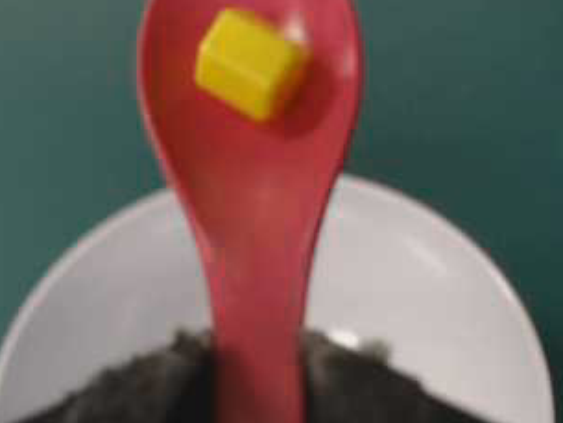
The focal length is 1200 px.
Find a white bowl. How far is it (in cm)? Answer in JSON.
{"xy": [432, 307], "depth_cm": 35.1}
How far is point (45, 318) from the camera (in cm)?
33.8
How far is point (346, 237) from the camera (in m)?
0.35
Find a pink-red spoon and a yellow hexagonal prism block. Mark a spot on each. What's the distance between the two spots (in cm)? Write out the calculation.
Pink-red spoon: at (259, 252), depth: about 15.8 cm
Yellow hexagonal prism block: at (250, 63), depth: about 16.7 cm
Difference across the image: about 2.7 cm
Depth difference = 16.7 - 15.8 = 0.9 cm
Distance = sqrt(difference across the image^2 + depth difference^2) = sqrt(2.7^2 + 0.9^2) = 2.8 cm
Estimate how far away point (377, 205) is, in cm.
34.5
